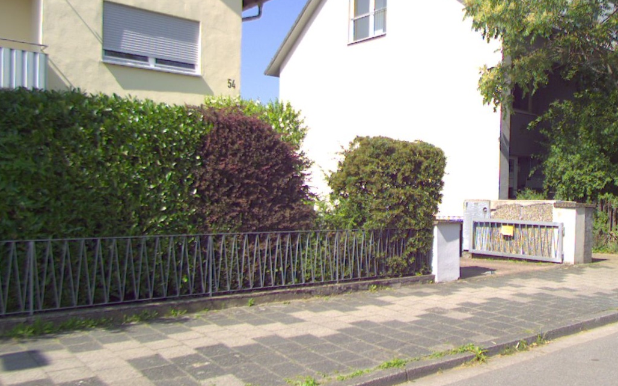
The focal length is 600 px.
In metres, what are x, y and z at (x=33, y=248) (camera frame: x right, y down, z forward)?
(-2.84, 0.56, 6.58)

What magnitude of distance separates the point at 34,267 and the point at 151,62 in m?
9.13

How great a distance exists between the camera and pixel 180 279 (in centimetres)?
739

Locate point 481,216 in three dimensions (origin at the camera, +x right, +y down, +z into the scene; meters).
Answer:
(4.05, 0.52, 13.64)

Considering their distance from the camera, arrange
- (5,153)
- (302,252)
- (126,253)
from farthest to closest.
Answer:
(302,252) > (126,253) > (5,153)

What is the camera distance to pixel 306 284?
26.8 feet

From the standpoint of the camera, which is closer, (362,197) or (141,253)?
(141,253)

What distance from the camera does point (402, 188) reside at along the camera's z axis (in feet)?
30.3

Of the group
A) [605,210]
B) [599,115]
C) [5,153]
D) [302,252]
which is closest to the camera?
[5,153]

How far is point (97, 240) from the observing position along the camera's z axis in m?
6.86

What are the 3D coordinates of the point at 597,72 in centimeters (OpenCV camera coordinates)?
(960, -386, 1899)

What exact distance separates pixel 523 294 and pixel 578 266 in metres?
3.88

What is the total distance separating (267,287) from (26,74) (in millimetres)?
7714

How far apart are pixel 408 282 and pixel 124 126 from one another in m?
4.63

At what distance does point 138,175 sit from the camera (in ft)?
23.5

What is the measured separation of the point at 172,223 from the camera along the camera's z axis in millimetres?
7367

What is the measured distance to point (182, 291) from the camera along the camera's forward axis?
7487 millimetres

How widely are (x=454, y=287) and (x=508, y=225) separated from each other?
4.81 metres

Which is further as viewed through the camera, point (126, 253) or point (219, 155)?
point (219, 155)

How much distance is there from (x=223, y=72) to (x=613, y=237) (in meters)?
10.9

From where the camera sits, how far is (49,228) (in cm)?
661

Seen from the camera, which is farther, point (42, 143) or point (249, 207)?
point (249, 207)

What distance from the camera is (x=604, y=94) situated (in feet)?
63.7
